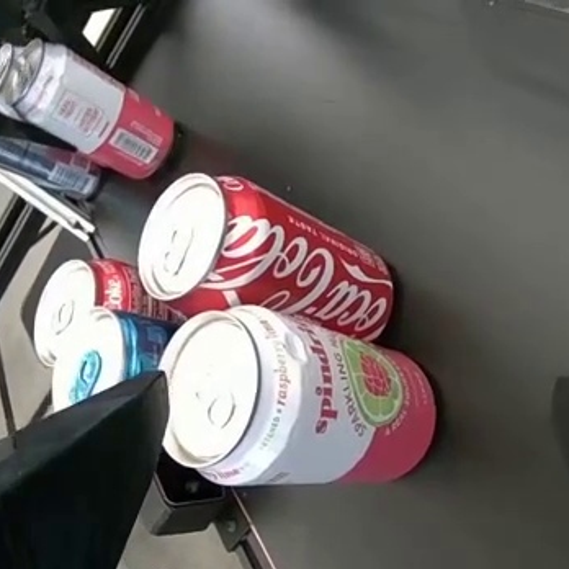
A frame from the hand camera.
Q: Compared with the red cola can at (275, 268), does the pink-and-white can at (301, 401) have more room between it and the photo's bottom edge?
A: no
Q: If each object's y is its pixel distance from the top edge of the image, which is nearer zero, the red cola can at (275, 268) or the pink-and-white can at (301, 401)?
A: the red cola can
